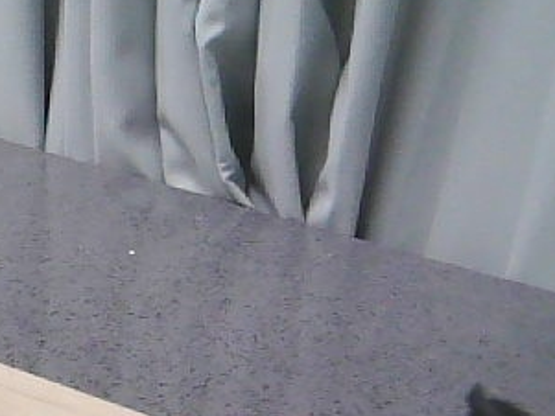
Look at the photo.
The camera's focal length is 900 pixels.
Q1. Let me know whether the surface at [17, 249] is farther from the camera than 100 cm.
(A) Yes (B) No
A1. (B) No

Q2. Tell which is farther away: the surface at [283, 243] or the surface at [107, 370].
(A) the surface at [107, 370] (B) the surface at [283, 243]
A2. (B) the surface at [283, 243]

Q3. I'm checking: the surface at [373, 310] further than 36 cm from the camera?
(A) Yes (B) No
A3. (A) Yes

